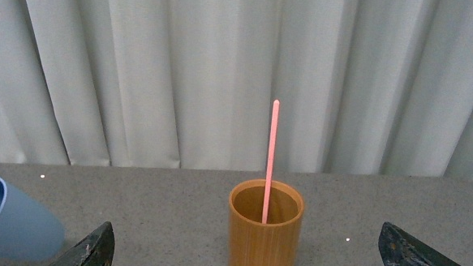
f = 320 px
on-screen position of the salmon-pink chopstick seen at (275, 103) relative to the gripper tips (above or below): Above
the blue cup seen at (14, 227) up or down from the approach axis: Down
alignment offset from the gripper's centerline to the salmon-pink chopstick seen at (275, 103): Right 6.3 centimeters, then down 6.3 centimeters
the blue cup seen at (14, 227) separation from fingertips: 32.0 centimeters
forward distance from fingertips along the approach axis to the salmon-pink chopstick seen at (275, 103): 28.1 centimeters
